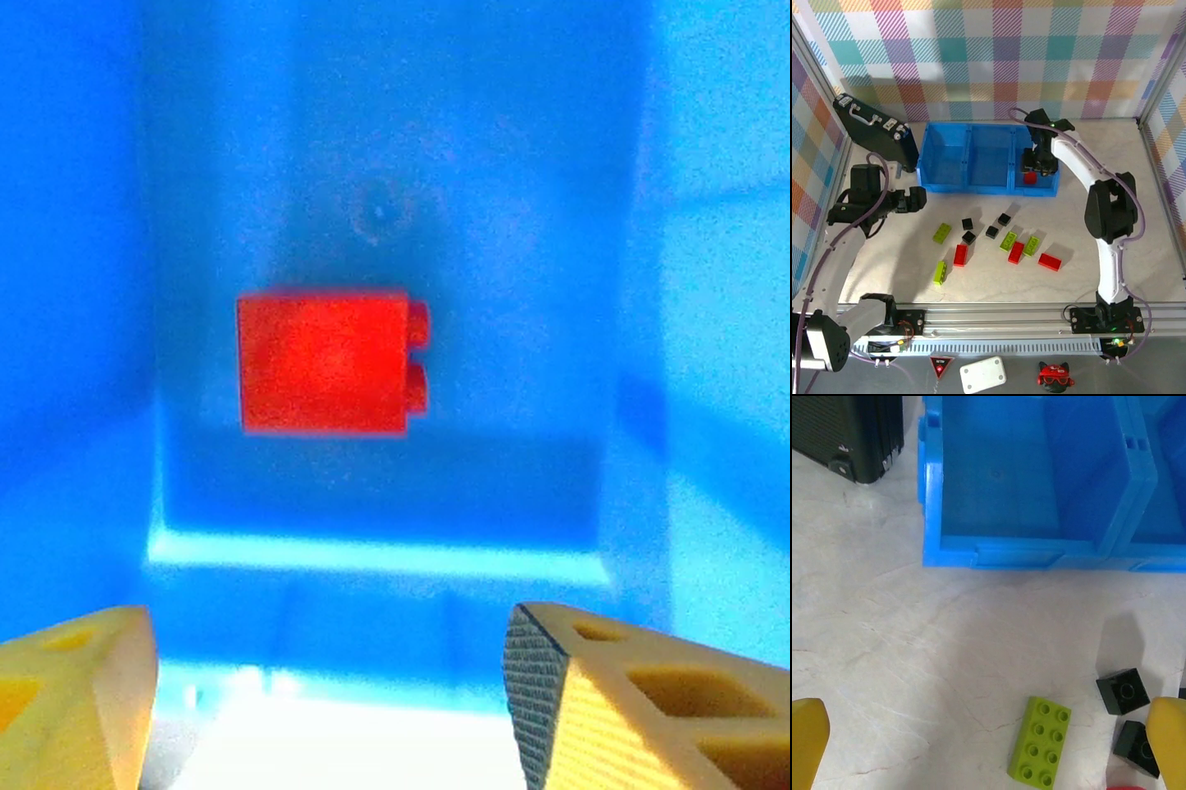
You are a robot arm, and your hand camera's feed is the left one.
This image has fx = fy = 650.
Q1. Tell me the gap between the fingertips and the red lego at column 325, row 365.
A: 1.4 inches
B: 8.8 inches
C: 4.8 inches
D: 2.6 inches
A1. D

